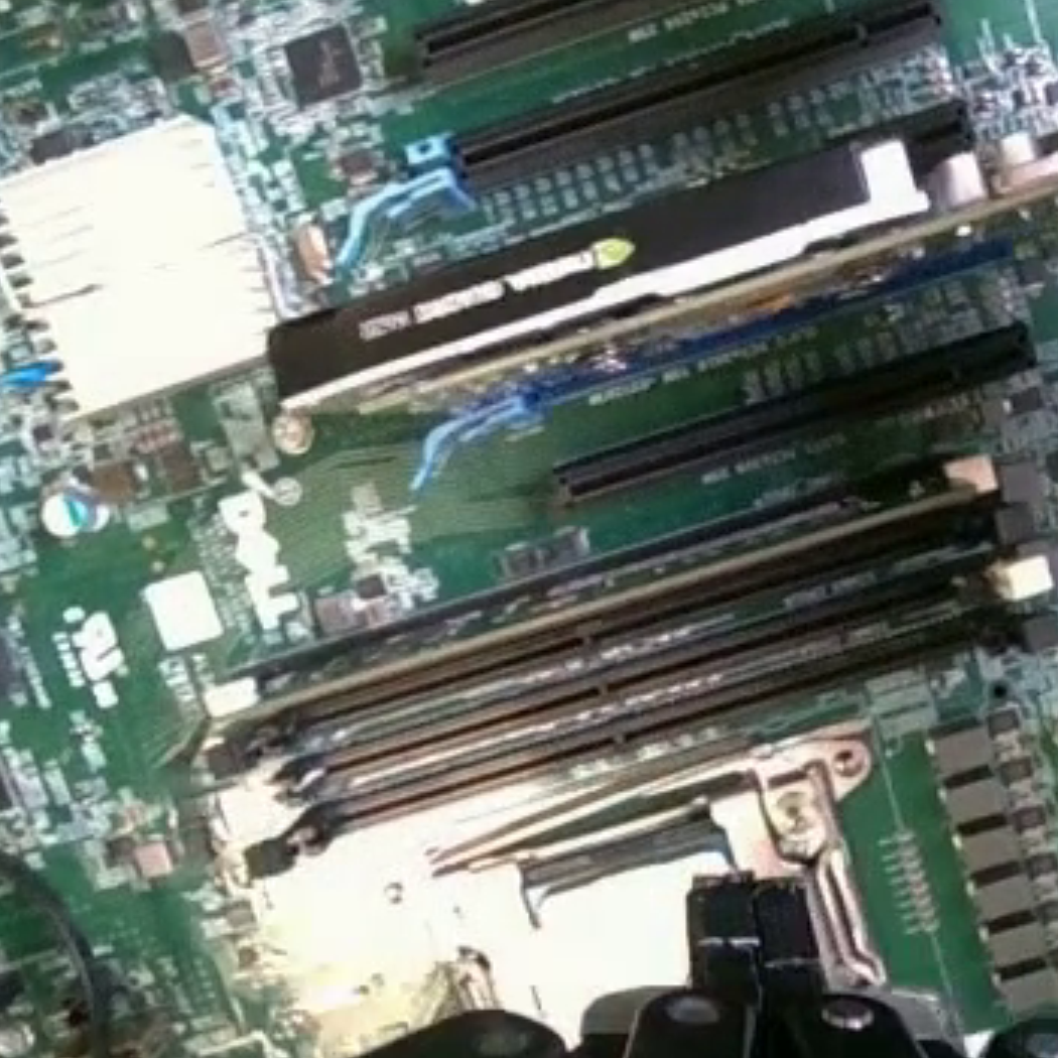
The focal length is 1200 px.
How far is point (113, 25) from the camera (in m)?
0.218
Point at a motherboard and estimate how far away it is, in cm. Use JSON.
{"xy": [397, 603], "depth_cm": 23.3}
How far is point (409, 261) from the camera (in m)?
0.224
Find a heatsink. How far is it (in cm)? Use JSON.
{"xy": [122, 249], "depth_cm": 21.6}
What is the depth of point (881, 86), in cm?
21.7
